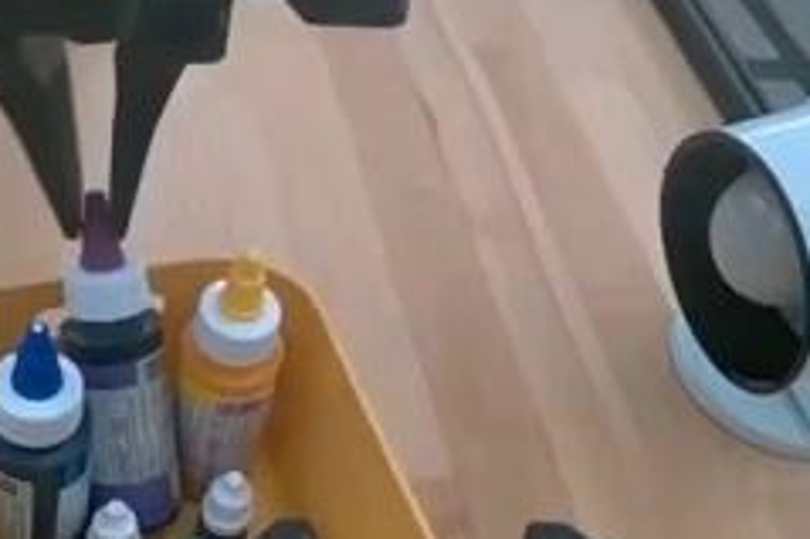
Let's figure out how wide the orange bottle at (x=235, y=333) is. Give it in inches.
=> Around 1.3 in.
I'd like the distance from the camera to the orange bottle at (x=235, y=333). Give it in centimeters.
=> Around 36.2 cm.
